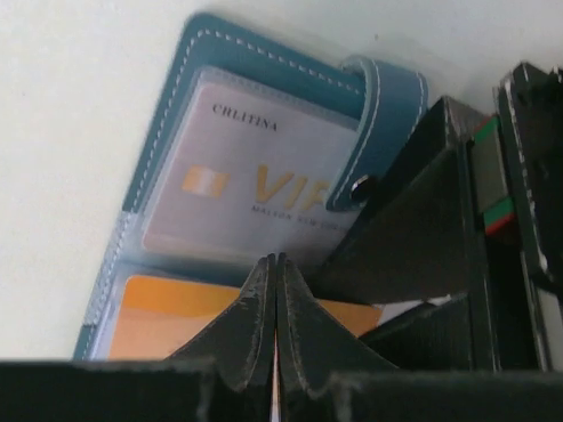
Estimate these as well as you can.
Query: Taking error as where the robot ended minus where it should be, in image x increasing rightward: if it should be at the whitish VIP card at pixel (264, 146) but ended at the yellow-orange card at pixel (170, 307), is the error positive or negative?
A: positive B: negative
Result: B: negative
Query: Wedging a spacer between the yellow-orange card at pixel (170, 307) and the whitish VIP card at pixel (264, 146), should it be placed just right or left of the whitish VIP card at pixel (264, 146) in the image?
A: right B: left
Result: B: left
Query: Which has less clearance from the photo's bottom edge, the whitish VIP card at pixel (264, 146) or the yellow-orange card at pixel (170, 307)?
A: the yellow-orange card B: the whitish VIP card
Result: A: the yellow-orange card
